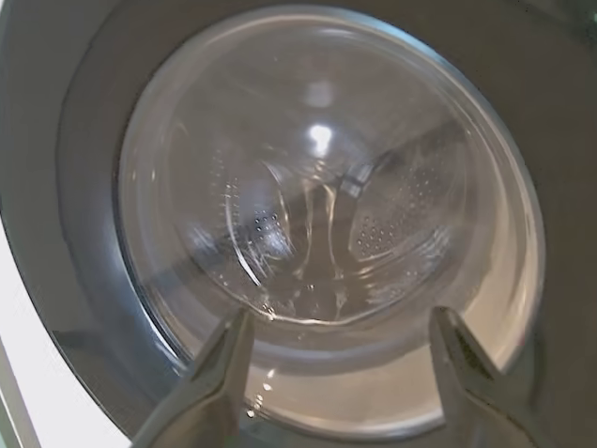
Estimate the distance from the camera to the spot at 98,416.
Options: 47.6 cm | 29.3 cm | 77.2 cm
47.6 cm
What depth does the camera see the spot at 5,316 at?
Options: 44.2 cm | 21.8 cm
44.2 cm
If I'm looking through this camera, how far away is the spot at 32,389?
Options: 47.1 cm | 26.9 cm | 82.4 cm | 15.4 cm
47.1 cm
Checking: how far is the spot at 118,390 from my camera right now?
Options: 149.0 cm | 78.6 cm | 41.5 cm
41.5 cm
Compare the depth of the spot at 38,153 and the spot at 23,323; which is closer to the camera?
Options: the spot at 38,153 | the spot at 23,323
the spot at 38,153
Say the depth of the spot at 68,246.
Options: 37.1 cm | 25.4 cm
37.1 cm
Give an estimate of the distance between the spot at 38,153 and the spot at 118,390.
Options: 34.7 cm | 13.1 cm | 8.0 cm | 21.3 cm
21.3 cm
